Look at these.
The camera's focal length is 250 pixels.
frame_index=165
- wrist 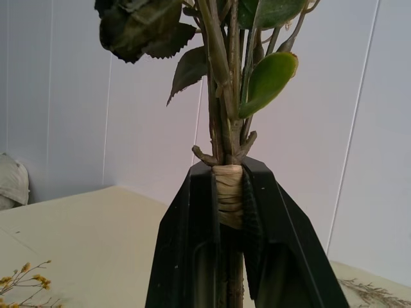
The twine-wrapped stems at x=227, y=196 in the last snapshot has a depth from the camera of 81 millimetres.
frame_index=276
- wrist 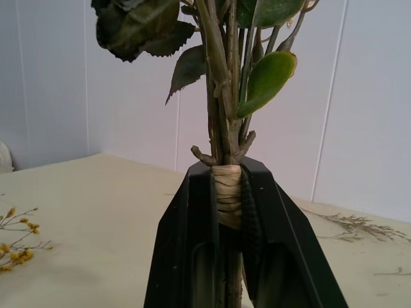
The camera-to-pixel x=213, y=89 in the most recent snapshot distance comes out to 78 millimetres.
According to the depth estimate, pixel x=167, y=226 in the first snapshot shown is 65 millimetres from the camera.
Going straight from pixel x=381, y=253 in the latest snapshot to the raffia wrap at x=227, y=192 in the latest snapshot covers 471 millimetres.
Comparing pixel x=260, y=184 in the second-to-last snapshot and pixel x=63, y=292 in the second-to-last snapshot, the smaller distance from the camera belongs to pixel x=260, y=184 in the second-to-last snapshot.
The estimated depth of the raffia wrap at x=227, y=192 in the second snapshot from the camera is 81 millimetres.
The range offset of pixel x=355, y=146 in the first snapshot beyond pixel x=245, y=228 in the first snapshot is 486 millimetres.
